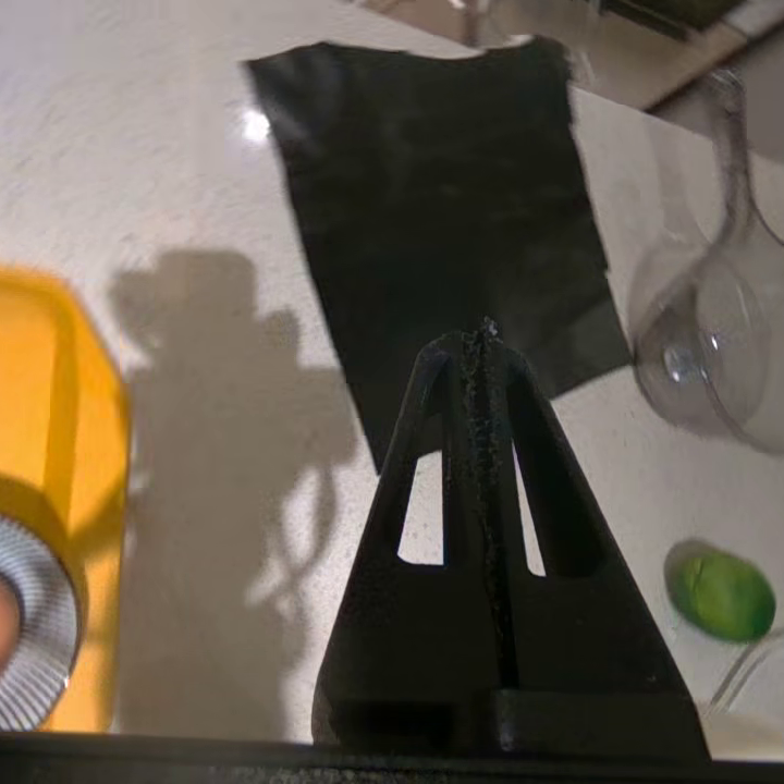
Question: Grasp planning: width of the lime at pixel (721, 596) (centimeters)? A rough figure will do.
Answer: 9

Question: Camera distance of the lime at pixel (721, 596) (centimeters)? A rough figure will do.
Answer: 50

